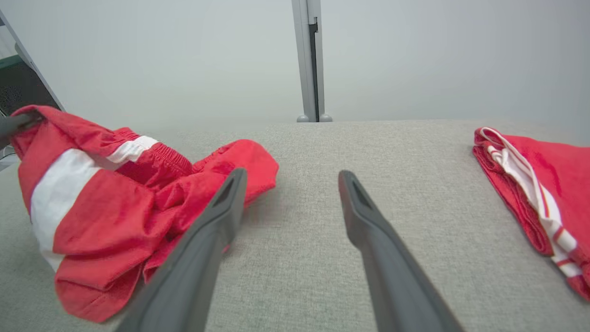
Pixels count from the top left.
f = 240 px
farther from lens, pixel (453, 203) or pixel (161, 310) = Pixel (453, 203).
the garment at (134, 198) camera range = 20 cm.
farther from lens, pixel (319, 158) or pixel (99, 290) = Pixel (319, 158).
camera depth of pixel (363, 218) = 8 cm.
